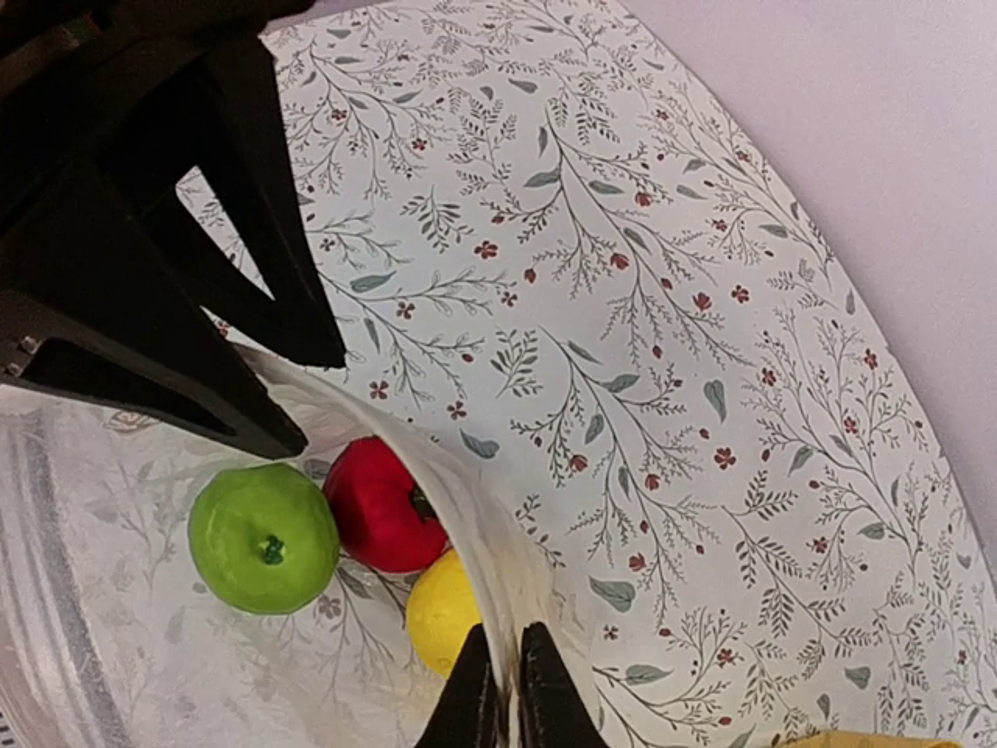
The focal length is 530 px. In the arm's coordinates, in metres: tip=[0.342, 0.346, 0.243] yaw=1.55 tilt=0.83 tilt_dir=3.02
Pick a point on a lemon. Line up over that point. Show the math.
Lemon: at (441, 614)
Spot straight below the gripper: (473, 603)
Offset right in the image ≈ -0.016 m
Offset up in the image ≈ -0.005 m
Image right, in the arm's axes = (cos(yaw), sin(yaw)) = (cos(1.55), sin(1.55)) = (0.021, 1.000)
Image up, in the arm's axes = (-sin(yaw), cos(yaw)) = (-1.000, 0.021)
Move = offset right × image right + offset up × image up = -0.016 × (0.021, 1.000) + (-0.005) × (-1.000, 0.021) = (0.005, -0.016) m
Target = tip + move = (0.342, 0.346) + (0.005, -0.016) = (0.347, 0.330) m
Distance to move = √(0.005² + (-0.016)²) = 0.017 m
Lined up to begin with (within 0.02 m)? 0.017 < 0.02, so yes
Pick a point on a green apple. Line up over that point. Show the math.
Green apple: at (265, 538)
Spot straight below the gripper: (473, 603)
Offset right in the image ≈ -0.098 m
Offset up in the image ≈ 0.027 m
Image right, in the arm's axes = (cos(yaw), sin(yaw)) = (cos(1.55), sin(1.55)) = (0.021, 1.000)
Image up, in the arm's axes = (-sin(yaw), cos(yaw)) = (-1.000, 0.021)
Move = offset right × image right + offset up × image up = -0.098 × (0.021, 1.000) + 0.027 × (-1.000, 0.021) = (-0.029, -0.097) m
Target = tip + move = (0.342, 0.346) + (-0.029, -0.097) = (0.313, 0.249) m
Distance to move = √((-0.029)² + (-0.097)²) = 0.101 m
Lined up to begin with (within 0.02 m)? 0.101 ≥ 0.02, so no
